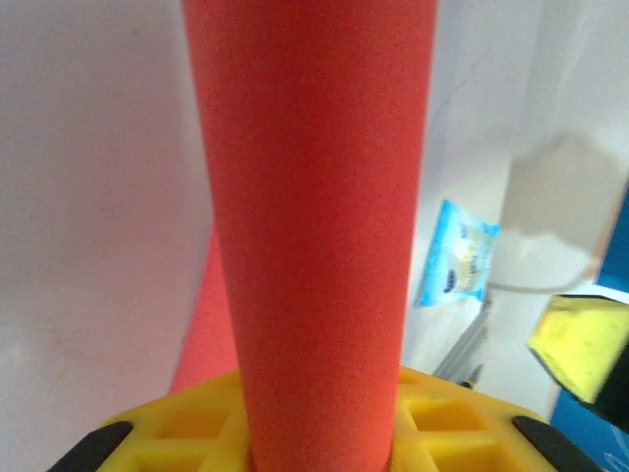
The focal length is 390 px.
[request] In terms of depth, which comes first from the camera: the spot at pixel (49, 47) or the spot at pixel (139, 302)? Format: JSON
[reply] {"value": "spot at pixel (49, 47)"}
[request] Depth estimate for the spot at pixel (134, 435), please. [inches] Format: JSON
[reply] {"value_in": 2.4}
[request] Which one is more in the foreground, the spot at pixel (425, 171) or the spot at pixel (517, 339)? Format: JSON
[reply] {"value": "spot at pixel (425, 171)"}
